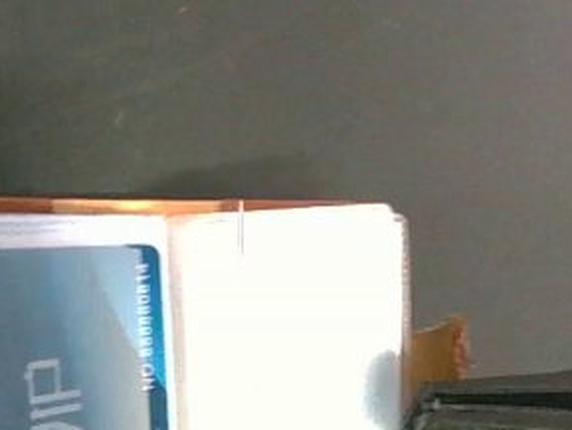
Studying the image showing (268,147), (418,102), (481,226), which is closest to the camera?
(268,147)

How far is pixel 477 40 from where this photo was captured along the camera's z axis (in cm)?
30.6

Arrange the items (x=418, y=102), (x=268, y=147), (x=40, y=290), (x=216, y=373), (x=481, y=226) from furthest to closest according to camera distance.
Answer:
(x=481, y=226)
(x=418, y=102)
(x=268, y=147)
(x=216, y=373)
(x=40, y=290)

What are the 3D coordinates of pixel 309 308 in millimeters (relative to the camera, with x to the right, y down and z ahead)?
(5, 22, 181)

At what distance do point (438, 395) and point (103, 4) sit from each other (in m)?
0.121

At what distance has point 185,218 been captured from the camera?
174 millimetres

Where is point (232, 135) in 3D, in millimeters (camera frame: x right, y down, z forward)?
(-14, -20, 202)

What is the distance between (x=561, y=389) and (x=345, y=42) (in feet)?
0.389

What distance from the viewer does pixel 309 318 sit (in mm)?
181

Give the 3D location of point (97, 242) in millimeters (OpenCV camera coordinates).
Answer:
(-38, 6, 155)

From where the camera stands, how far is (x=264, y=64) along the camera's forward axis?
8.42 inches

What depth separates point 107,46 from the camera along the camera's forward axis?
0.175m

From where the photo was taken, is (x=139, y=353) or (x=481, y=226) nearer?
(x=139, y=353)

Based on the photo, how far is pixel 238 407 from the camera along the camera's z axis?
175mm

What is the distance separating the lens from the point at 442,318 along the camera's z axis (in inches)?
10.66

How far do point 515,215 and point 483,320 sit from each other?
5.0 cm

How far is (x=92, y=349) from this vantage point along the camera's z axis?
0.496ft

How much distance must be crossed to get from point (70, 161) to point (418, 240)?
0.135 meters

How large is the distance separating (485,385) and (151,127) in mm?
102

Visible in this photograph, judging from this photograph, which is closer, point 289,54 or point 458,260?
point 289,54

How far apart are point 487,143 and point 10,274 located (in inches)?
8.36

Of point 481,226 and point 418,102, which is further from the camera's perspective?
point 481,226

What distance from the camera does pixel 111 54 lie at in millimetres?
176
